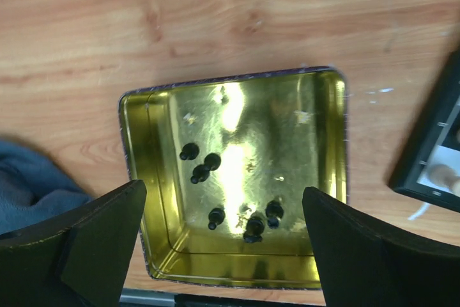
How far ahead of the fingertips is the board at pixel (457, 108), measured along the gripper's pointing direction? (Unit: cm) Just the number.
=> 7.8
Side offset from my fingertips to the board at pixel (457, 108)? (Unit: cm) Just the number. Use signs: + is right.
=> 17.2
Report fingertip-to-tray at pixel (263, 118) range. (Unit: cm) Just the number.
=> 11.4
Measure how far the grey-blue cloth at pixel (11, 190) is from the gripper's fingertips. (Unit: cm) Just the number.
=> 23.5
